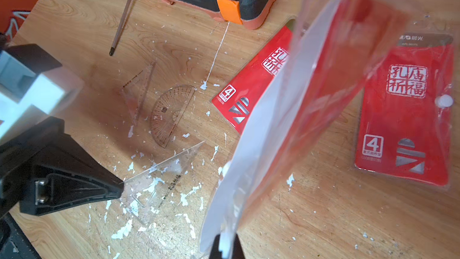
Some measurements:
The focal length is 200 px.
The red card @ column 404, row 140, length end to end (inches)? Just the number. 6.5
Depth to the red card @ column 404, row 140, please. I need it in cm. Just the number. 21.8
